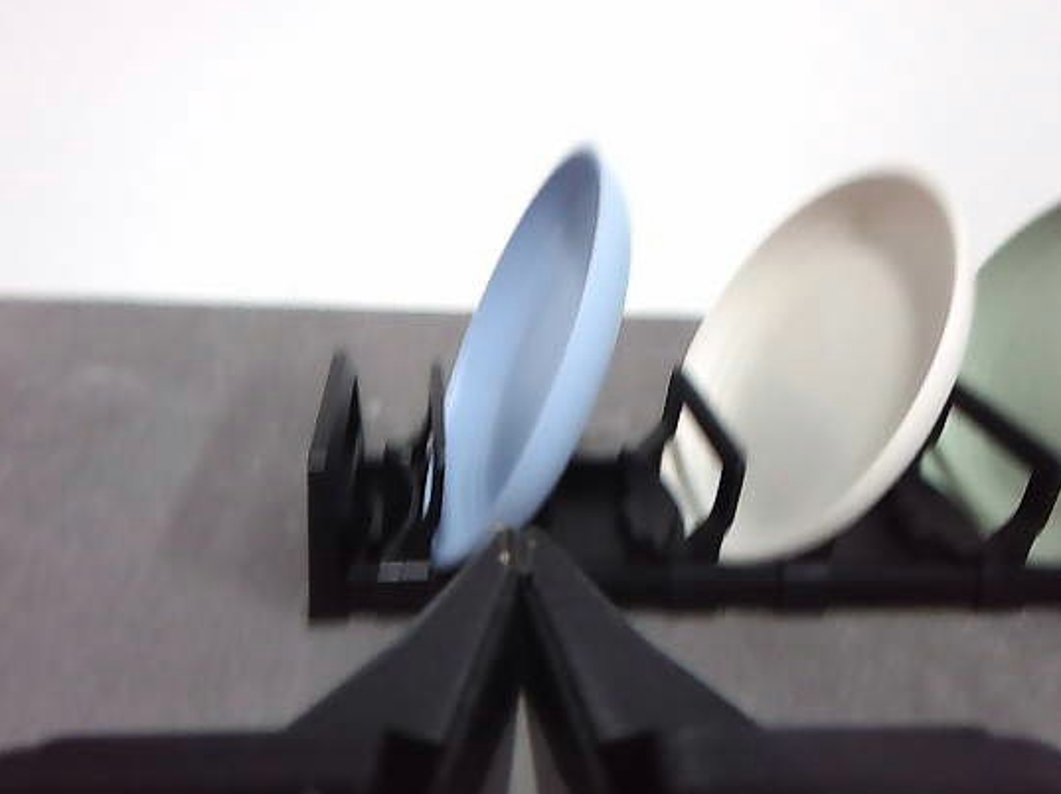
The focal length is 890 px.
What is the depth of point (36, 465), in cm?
50.0
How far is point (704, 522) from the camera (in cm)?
43.9
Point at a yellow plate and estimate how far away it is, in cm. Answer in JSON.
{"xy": [834, 362], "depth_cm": 45.2}
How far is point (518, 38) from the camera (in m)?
0.702
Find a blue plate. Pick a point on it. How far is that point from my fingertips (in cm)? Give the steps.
Where the fingertips would meet: pixel (525, 591), depth ≈ 12.3 cm
Blue plate: pixel (538, 356), depth ≈ 47.7 cm
Forward = object depth - fingertip depth = 47.7 - 12.3 = 35.4 cm
Right of the fingertips ≈ 1.0 cm
Down from the fingertips ≈ -4.0 cm
Total distance = √(forward² + right² + down²) = √(35.4² + 1.0² + (-4.0)²) = 35.6 cm
